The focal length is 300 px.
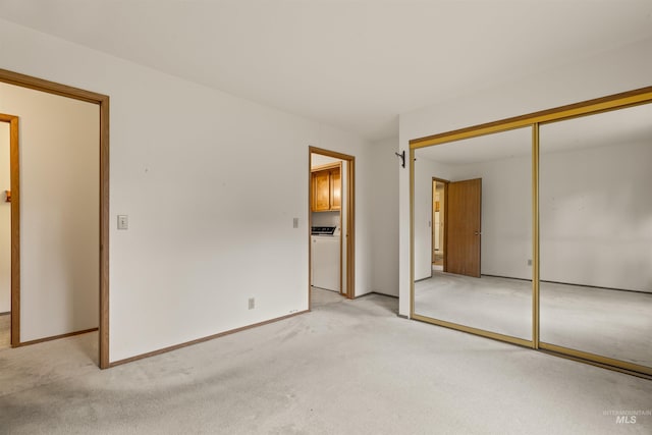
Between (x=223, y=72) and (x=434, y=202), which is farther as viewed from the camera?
(x=434, y=202)

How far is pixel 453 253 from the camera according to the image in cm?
369

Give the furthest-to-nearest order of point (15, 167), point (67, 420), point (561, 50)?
point (15, 167), point (561, 50), point (67, 420)

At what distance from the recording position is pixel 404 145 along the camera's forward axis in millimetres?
3662

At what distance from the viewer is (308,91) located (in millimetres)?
3078

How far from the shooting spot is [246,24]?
6.71 feet

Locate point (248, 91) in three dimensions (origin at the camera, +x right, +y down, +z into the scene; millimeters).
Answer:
(-791, -1283, 3080)

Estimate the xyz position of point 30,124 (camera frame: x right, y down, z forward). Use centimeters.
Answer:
(-283, -89, 290)

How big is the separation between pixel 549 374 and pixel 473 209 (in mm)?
1774

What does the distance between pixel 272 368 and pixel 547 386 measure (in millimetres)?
1978

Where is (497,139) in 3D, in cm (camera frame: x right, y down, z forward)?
(173, -79, 306)

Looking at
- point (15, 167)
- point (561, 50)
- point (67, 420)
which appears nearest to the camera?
point (67, 420)

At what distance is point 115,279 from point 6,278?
8.06 feet

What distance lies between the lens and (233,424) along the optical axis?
1729 mm

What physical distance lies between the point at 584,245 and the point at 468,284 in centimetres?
120

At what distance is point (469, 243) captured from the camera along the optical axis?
3562 mm

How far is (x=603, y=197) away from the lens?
8.80 ft

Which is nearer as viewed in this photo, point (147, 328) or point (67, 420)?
point (67, 420)

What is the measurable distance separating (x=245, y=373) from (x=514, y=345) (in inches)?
95.6

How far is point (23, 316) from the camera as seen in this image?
9.27ft

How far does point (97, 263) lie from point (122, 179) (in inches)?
55.9

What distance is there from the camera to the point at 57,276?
3033mm
